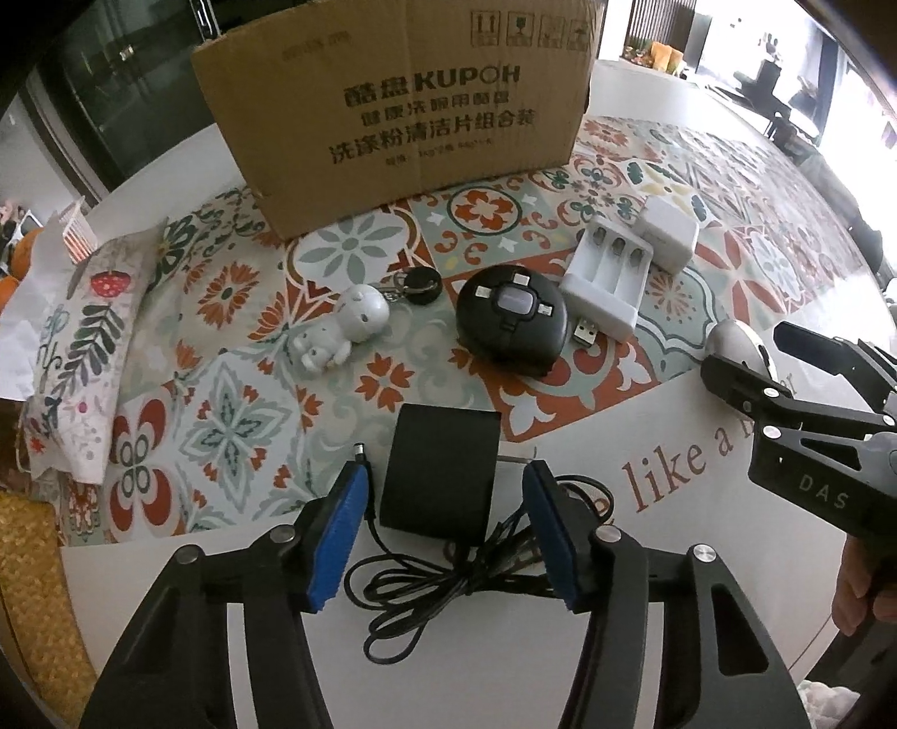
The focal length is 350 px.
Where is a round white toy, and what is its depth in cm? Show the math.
Position in the image: (325, 342)
Edge pixels: (302, 363), (382, 294)
Apparent size = √((382 − 302)² + (363 − 294)²) = 106 px
True size ≈ 5.1 cm
Distance = focal length × true size ÷ apparent size = 350 × 5.1 ÷ 106 = 16.8 cm
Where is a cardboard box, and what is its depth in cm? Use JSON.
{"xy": [343, 107], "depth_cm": 13.3}
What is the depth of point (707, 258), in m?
0.196
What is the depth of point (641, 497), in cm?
14.3
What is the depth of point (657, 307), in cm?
18.0
